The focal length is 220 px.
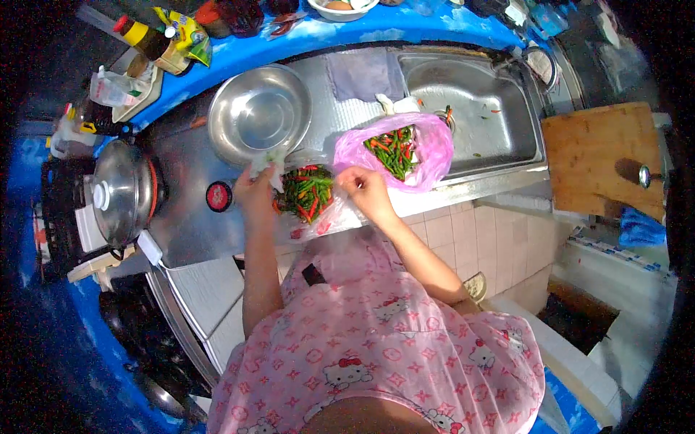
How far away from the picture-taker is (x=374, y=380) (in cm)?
18.6

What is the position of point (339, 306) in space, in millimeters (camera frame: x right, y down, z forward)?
(-6, 125, 317)

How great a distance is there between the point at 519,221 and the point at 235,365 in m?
2.012

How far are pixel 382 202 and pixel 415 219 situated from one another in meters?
1.104

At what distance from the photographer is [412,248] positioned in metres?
0.363

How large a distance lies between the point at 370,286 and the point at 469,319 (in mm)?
171

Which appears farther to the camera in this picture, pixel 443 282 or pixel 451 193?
pixel 451 193

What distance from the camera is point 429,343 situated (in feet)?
0.715

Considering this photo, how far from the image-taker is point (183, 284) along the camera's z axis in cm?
77.6

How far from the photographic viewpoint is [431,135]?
0.505m

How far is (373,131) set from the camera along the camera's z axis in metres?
0.428

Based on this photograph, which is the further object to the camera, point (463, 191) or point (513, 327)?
point (463, 191)

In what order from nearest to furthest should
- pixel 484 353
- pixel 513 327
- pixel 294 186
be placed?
pixel 484 353, pixel 513 327, pixel 294 186

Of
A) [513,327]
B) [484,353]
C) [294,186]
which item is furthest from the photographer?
[294,186]

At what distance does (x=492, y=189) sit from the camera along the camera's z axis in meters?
0.582

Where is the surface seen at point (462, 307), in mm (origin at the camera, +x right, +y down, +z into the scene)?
(205, 145, 321)

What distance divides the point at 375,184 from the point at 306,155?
0.247 m

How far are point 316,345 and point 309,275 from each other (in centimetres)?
21.5

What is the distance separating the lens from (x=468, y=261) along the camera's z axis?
4.898 feet

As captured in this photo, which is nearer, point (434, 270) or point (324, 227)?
point (434, 270)

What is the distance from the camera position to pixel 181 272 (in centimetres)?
79.2

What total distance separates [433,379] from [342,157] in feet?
1.343

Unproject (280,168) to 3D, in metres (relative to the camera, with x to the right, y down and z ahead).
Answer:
(-0.099, -0.086, 0.330)
